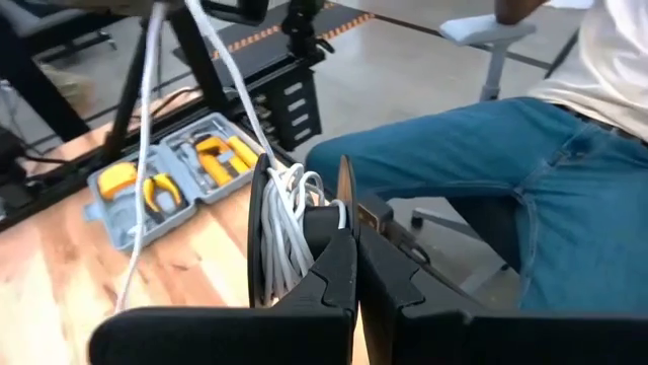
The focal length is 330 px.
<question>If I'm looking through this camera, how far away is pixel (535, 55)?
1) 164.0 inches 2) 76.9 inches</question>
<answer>2</answer>
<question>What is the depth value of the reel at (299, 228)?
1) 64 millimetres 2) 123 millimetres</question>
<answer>2</answer>
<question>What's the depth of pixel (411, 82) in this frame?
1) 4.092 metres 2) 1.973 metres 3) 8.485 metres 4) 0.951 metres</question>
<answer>2</answer>
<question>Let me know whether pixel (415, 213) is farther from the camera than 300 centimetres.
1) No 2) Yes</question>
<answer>1</answer>
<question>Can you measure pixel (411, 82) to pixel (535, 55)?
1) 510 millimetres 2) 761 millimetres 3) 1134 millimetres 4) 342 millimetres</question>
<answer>2</answer>
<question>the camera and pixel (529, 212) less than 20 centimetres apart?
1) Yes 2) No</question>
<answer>2</answer>
